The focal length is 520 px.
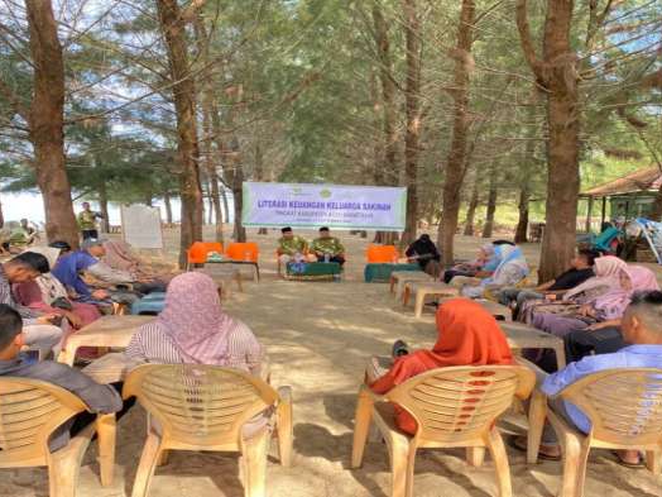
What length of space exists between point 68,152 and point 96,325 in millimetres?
15952

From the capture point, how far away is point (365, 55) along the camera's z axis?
38.3ft

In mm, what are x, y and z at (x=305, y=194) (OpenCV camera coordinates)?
(-519, -1093, 10476)

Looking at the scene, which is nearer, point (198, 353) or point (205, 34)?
point (198, 353)

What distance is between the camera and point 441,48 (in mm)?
7281

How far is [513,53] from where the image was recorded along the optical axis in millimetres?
8780

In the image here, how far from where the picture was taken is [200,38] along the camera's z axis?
7.82 metres

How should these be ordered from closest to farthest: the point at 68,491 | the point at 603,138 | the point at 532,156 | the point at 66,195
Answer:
1. the point at 68,491
2. the point at 66,195
3. the point at 603,138
4. the point at 532,156

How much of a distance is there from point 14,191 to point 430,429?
2649cm

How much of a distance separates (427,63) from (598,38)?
2802 mm

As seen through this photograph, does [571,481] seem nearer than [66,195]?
Yes

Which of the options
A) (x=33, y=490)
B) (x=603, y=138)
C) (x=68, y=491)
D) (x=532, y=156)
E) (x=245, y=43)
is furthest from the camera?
(x=532, y=156)

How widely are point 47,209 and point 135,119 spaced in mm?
2937

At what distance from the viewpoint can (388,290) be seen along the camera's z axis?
8.63m

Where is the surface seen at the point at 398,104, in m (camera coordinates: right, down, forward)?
(1.59, -3.38, 12.22)

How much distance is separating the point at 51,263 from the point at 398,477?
3.73 metres

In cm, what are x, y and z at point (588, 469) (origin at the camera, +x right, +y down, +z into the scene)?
(137, 118, 277)

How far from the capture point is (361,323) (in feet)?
20.3

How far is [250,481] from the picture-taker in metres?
2.20

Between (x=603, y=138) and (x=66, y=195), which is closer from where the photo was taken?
(x=66, y=195)

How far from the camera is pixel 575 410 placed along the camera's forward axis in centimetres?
242

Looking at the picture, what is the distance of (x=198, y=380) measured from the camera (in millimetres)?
2063

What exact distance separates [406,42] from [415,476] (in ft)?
33.4
